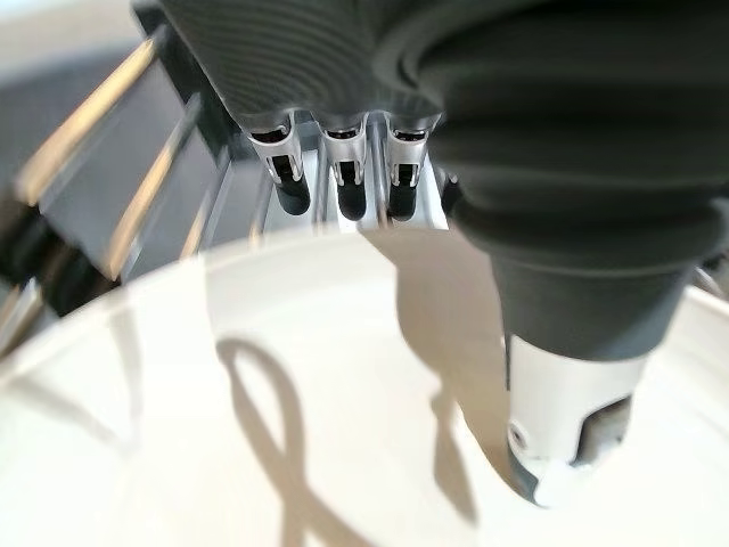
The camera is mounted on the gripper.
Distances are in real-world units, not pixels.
Straight-line distance, the point at (231,376) to the point at (271,60): 4 inches.
Comparing the point at (433,475) with the point at (271,60), the object at greater depth is the point at (433,475).
In this photo, of the point at (657,295) and the point at (106,326), the one closer to the camera is the point at (657,295).
Along the camera's viewing axis, the point at (231,376) is 5 inches out.
From the lens, the point at (477,256) is about 5 inches away.
